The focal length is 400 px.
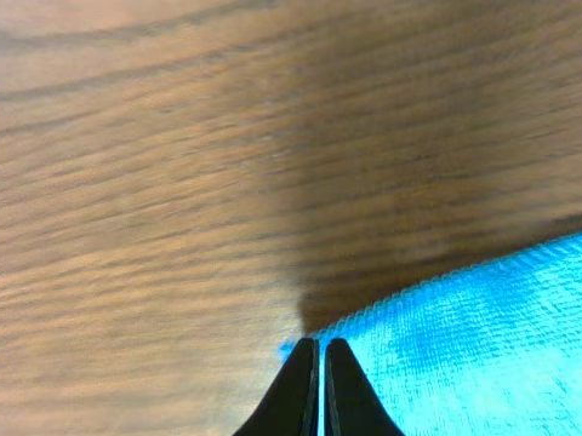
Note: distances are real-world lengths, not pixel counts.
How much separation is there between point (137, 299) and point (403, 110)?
0.12 meters

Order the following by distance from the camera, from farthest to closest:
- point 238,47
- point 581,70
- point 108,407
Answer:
point 108,407
point 238,47
point 581,70

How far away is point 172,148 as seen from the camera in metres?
0.14

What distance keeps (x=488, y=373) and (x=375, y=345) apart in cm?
3.4

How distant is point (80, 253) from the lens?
0.521 feet

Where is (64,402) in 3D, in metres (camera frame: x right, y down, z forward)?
(-0.092, 0.076, 0.167)

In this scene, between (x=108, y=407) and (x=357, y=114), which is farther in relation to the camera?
(x=108, y=407)

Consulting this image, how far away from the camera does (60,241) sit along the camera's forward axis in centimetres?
16.2

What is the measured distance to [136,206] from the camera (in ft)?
0.49

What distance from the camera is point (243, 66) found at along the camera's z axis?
13.2 centimetres

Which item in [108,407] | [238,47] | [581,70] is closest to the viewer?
[581,70]

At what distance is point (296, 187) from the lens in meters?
0.13

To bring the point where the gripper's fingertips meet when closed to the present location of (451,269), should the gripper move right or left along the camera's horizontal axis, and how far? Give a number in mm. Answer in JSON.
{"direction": "right", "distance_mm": 43}

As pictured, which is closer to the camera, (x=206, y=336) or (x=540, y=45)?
(x=540, y=45)

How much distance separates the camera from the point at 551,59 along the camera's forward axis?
4.09 inches

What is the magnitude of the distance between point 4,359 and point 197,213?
113mm

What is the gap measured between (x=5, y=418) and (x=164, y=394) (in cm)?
8.2

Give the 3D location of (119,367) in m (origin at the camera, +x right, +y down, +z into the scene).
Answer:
(-0.066, 0.058, 0.157)

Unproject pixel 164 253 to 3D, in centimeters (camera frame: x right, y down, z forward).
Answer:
(-4.6, 1.3, 14.7)

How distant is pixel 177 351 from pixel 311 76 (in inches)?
4.27

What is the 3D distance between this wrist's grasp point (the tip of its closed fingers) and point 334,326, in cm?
3.5

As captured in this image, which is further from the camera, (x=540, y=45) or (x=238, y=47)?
(x=238, y=47)

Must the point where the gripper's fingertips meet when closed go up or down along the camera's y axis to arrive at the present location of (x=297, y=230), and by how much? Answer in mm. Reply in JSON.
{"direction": "up", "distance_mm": 30}

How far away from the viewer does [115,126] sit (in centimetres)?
14.9

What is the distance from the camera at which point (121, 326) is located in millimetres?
155

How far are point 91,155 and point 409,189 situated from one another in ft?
0.39

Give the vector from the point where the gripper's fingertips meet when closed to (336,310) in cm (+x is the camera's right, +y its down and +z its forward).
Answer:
(0.9, -0.4, 3.3)
